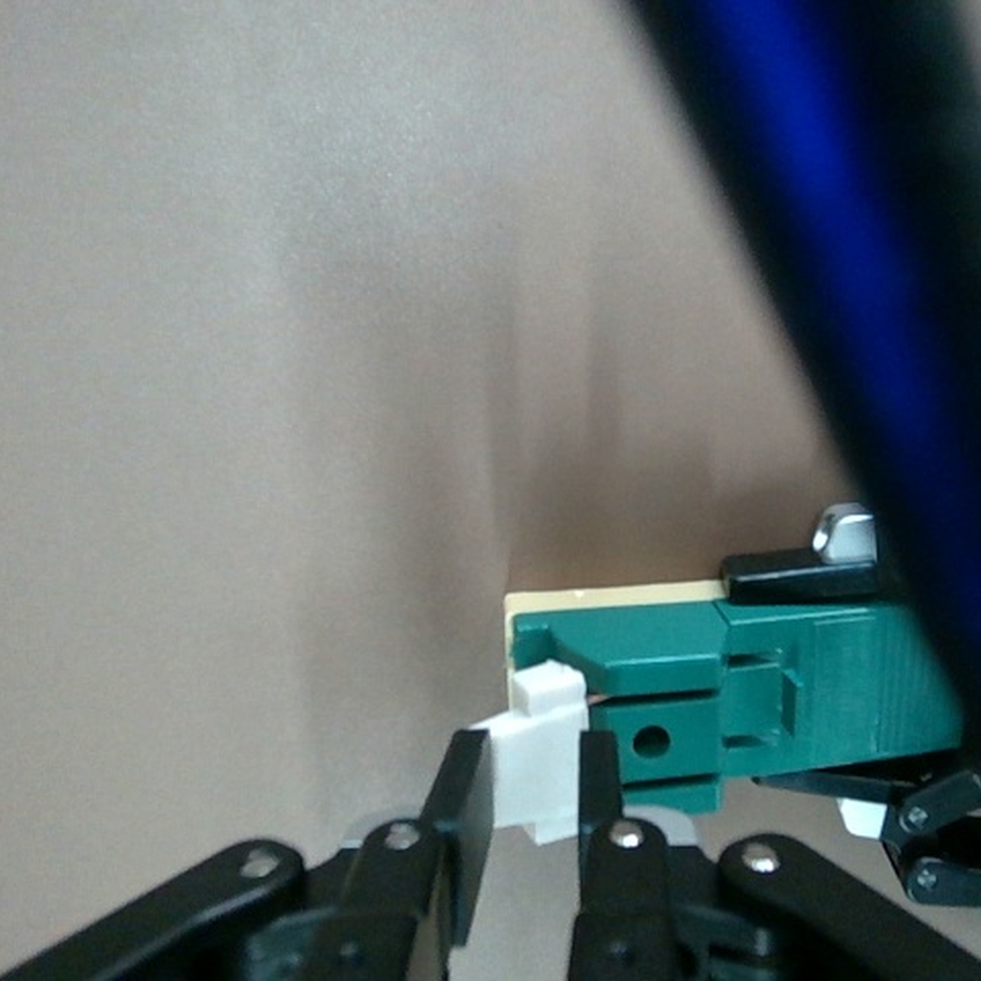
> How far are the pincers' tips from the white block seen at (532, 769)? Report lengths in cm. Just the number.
0.3
